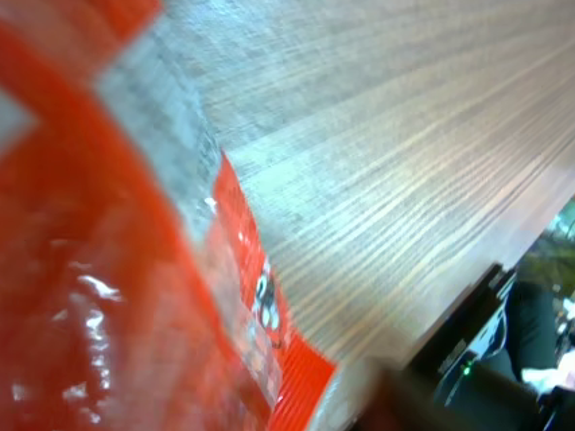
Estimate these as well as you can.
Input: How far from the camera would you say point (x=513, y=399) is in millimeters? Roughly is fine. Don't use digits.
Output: Three hundred sixty-two millimetres
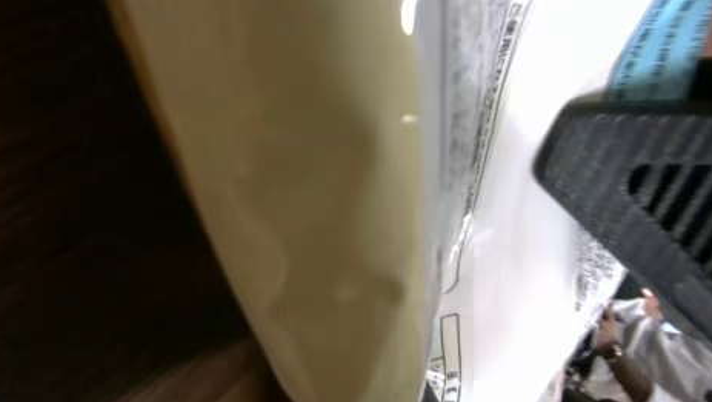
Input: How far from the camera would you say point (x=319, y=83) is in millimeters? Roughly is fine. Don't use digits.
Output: Fifty-eight millimetres
